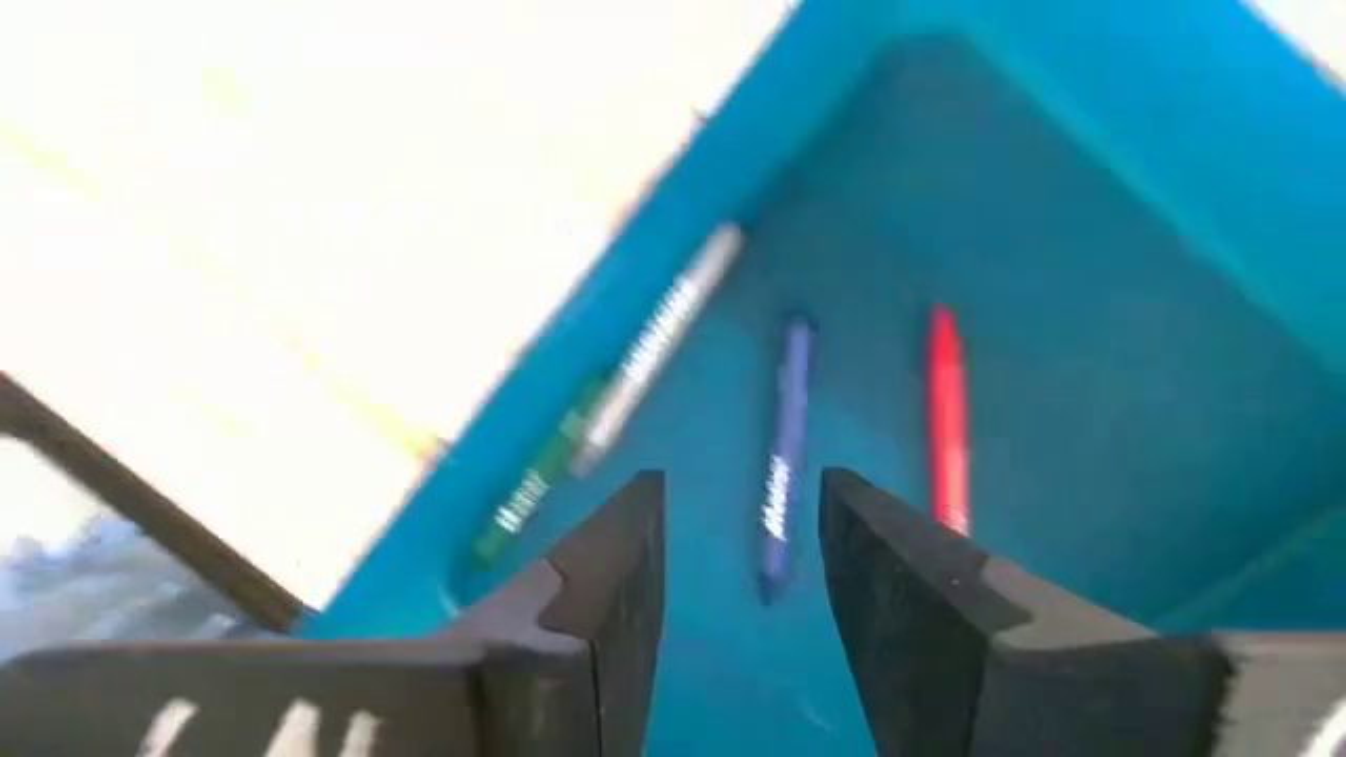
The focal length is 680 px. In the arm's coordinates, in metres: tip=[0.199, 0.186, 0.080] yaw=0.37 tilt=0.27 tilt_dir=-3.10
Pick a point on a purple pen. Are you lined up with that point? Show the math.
Purple pen: at (791, 411)
Spot straight below the gripper: (804, 368)
Offset right in the picture: about -0.002 m
Offset up in the picture: about -0.012 m
Picture right, in the arm's axes = (cos(yaw), sin(yaw)) = (cos(0.37), sin(0.37)) = (0.932, 0.362)
Picture up, in the arm's axes = (-sin(yaw), cos(yaw)) = (-0.362, 0.932)
Move = offset right * picture right + offset up * picture up = -0.002 * (0.932, 0.362) + (-0.012) * (-0.362, 0.932) = (0.002, -0.012) m
New position = tip + move = (0.199, 0.186) + (0.002, -0.012) = (0.201, 0.174) m
Length of the move = sqrt(0.002^2 + (-0.012)^2) = 0.012 m
Lined up (within 0.02 m)? 0.012 < 0.02, so yes
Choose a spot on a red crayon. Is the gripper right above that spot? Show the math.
Red crayon: at (947, 408)
Spot straight below the gripper: (804, 368)
Offset right in the picture: about 0.038 m
Offset up in the picture: about -0.009 m
Picture right, in the arm's axes = (cos(yaw), sin(yaw)) = (cos(0.37), sin(0.37)) = (0.932, 0.362)
Picture up, in the arm's axes = (-sin(yaw), cos(yaw)) = (-0.362, 0.932)
Move = offset right * picture right + offset up * picture up = 0.038 * (0.932, 0.362) + (-0.009) * (-0.362, 0.932) = (0.039, 0.005) m
New position = tip + move = (0.199, 0.186) + (0.039, 0.005) = (0.238, 0.191) m
Length of the move = sqrt(0.039^2 + 0.005^2) = 0.039 m
Lined up (within 0.02 m)? 0.039 >= 0.02, so no
